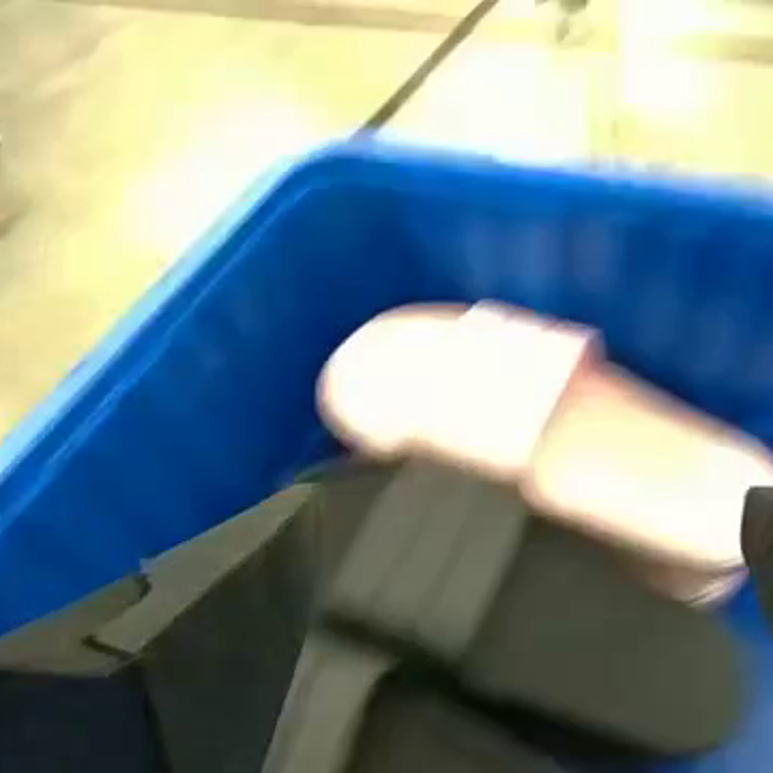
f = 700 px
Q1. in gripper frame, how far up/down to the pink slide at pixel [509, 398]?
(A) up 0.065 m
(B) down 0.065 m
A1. B

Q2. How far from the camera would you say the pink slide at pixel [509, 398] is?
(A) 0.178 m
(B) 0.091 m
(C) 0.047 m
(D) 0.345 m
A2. D

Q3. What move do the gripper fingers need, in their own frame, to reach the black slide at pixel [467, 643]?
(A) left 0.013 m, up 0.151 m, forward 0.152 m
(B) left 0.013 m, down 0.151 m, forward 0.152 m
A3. B

